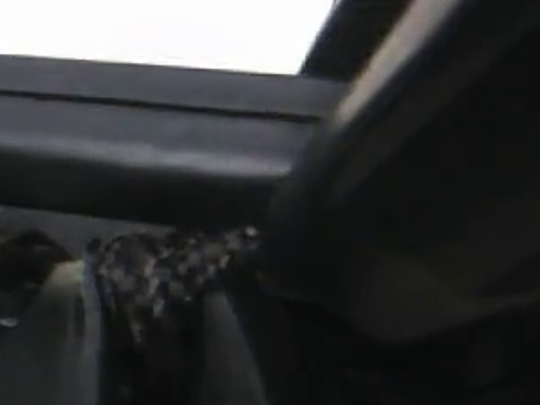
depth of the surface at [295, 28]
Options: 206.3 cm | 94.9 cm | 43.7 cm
43.7 cm
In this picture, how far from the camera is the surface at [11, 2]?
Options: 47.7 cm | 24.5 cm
47.7 cm
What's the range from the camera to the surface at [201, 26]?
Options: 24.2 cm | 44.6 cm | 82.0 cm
44.6 cm
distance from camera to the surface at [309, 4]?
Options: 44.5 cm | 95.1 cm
44.5 cm
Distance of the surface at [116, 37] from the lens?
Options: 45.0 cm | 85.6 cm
45.0 cm
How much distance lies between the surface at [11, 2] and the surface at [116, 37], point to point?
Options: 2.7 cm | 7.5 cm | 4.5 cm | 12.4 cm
7.5 cm
